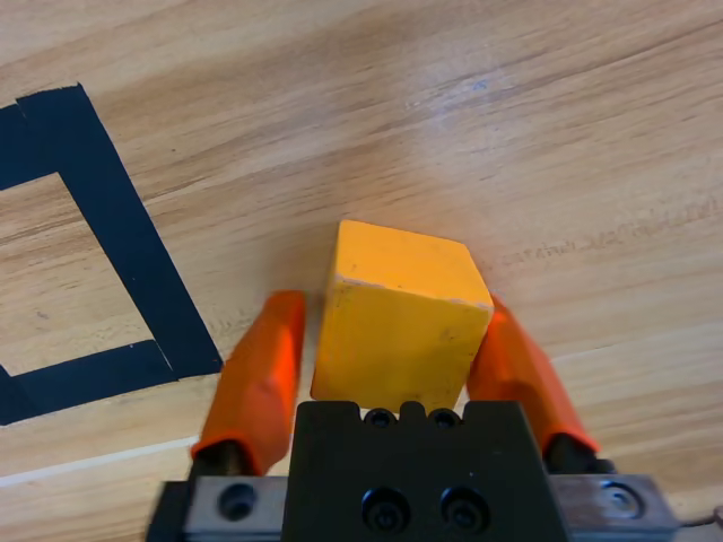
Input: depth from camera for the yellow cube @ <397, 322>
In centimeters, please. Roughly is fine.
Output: 11 centimeters
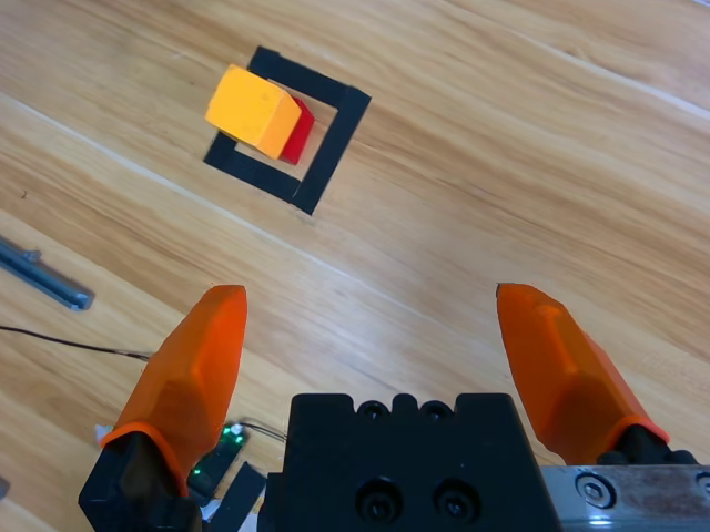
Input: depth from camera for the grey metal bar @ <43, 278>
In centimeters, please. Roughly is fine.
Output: 36 centimeters
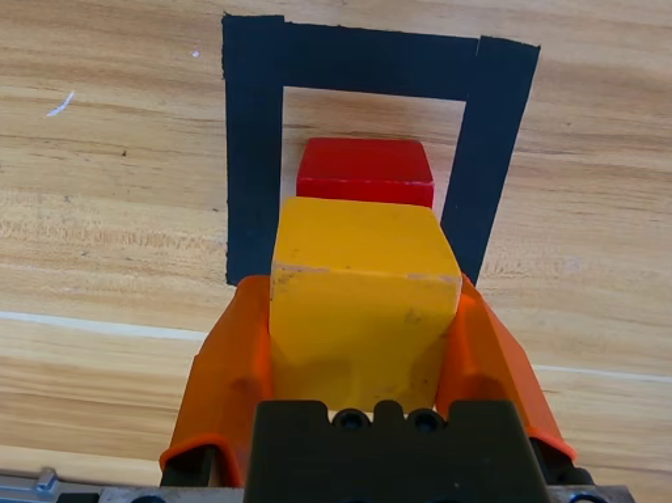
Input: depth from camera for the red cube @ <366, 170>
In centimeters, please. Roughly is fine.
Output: 15 centimeters
